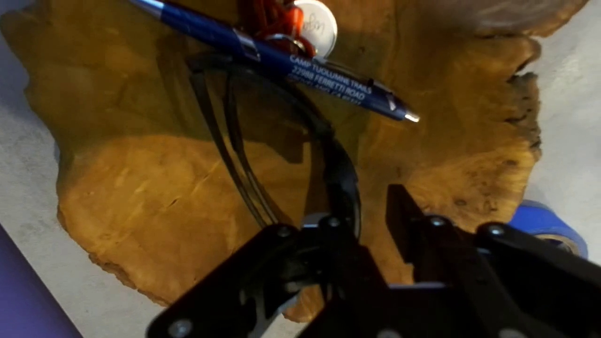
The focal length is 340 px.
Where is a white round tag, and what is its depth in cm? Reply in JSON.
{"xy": [319, 28], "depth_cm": 16.4}
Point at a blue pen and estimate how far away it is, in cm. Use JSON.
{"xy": [277, 58], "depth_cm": 15.4}
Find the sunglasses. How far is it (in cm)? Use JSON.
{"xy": [340, 169], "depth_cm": 17.0}
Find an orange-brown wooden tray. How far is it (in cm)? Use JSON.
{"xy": [141, 197], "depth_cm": 18.7}
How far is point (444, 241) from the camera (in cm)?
11.1
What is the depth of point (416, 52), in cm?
16.8
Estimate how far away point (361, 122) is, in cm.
19.4
